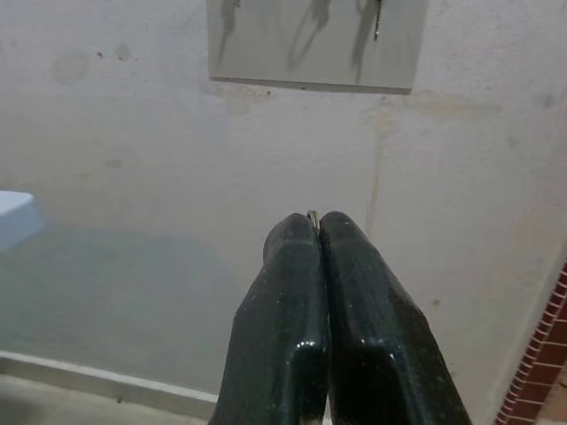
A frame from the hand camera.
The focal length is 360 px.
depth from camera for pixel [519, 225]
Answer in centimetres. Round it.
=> Roughly 55 centimetres from the viewpoint.
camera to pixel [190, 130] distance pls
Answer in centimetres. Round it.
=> Looks like 60 centimetres.
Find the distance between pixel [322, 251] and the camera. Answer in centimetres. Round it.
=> 8 centimetres, roughly.
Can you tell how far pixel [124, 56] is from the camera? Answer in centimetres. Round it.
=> Somewhere near 57 centimetres.
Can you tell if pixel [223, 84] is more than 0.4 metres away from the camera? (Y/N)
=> Y
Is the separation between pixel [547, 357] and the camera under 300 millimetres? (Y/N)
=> N
